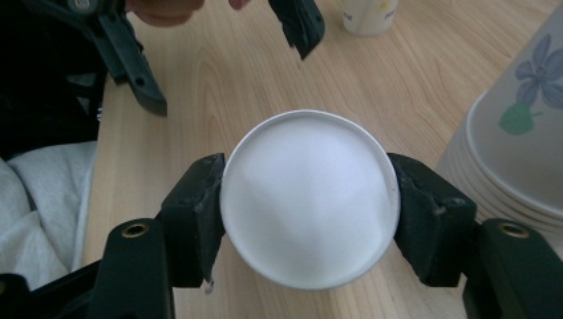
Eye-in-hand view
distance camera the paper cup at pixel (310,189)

From where the picture was taken, the paper cup at pixel (310,189) is about 75 mm away.

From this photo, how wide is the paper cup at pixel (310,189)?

A grasp on the paper cup at pixel (310,189) requires a jaw opening of about 47 mm.

